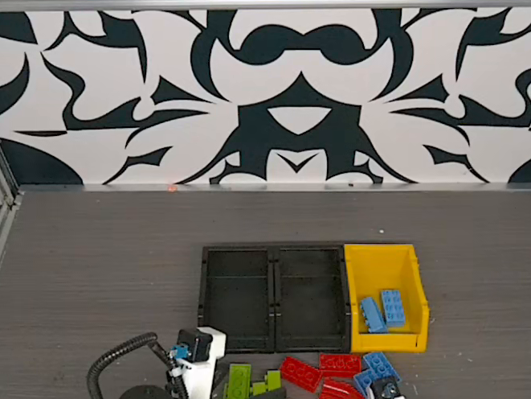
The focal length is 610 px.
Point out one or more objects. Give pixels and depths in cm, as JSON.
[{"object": "red lego brick", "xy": [294, 371], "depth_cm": 95.7}]
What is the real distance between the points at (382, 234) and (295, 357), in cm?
32.9
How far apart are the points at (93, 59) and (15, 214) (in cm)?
37.4
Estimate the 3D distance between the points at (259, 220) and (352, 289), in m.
0.322
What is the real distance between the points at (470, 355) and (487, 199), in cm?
41.1
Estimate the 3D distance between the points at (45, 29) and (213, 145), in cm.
36.1
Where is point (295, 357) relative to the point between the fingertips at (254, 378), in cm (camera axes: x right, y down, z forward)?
6.1, 1.3, 22.8
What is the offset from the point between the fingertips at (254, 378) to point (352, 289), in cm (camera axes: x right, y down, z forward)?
15.3, -9.7, 22.9
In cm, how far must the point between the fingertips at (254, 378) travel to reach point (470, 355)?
43.1
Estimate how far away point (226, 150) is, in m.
1.215
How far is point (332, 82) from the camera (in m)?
1.101
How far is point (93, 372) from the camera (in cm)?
53.1
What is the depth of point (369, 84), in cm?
110.9
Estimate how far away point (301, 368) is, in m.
0.967
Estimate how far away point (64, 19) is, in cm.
100.0
